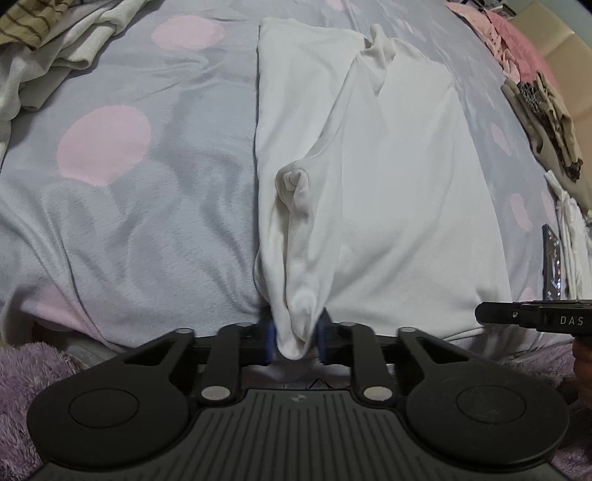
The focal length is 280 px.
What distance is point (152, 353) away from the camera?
78 millimetres

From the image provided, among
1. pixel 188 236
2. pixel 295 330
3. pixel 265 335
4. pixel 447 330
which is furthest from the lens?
pixel 447 330

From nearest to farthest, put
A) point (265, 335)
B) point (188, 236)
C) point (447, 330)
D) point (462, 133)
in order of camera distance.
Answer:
point (265, 335)
point (188, 236)
point (447, 330)
point (462, 133)

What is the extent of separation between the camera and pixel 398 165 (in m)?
0.199

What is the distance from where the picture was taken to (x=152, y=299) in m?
0.134

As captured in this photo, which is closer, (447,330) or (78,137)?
(78,137)

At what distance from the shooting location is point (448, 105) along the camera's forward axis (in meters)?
0.261

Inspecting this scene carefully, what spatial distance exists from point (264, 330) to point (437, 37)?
0.705 metres

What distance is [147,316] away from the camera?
0.131m

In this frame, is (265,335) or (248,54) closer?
(265,335)

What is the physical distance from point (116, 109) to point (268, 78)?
0.123 metres

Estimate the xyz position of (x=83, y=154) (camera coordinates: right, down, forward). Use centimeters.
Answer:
(-14.4, -6.2, 13.5)

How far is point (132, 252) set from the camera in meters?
0.136

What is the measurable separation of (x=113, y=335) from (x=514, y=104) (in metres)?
0.860

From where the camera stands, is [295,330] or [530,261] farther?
[530,261]

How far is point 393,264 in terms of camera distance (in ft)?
0.542

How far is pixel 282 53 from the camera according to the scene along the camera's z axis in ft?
0.682

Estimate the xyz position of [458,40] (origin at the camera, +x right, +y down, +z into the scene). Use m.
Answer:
(0.469, -0.607, 0.532)

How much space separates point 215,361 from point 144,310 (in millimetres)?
81

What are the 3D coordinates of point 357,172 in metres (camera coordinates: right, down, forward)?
(0.040, -0.051, 0.180)

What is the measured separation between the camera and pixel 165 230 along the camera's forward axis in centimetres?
14.5

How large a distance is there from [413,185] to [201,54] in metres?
0.210
